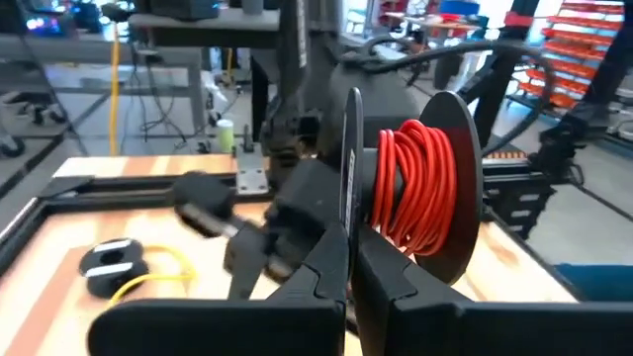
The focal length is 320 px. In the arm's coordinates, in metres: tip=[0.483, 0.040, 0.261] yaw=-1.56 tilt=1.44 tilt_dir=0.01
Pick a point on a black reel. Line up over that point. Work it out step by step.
Black reel: at (462, 178)
Going straight down, the gripper lands at: (348, 237)
Gap right in the picture ≈ 0.035 m
Gap up in the picture ≈ 0.005 m
Picture right, in the arm's axes = (cos(yaw), sin(yaw)) = (cos(-1.56), sin(-1.56)) = (0.011, -1.000)
Picture up, in the arm's axes = (-sin(yaw), cos(yaw)) = (1.000, 0.011)
Move = gap right · picture right + gap up · picture up = 0.035 · (0.011, -1.000) + 0.005 · (1.000, 0.011) = (0.005, -0.035) m
Target = tip + move = (0.483, 0.040) + (0.005, -0.035) = (0.488, 0.005) m
Length of the move = √(0.005² + (-0.035)²) = 0.035 m
Lined up before the move (within 0.02 m)? 0.035 ≥ 0.02, so no
